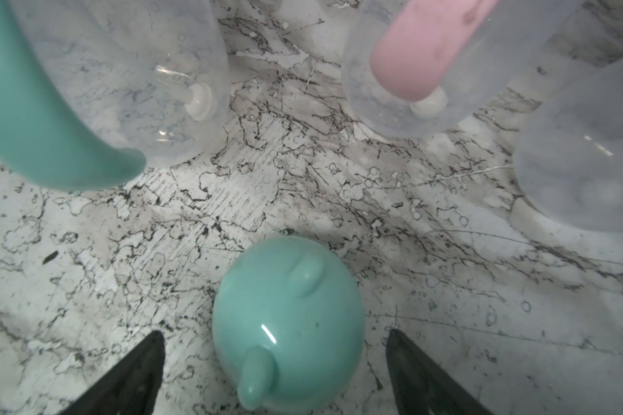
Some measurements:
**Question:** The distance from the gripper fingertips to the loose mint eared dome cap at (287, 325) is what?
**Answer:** 0.019 meters

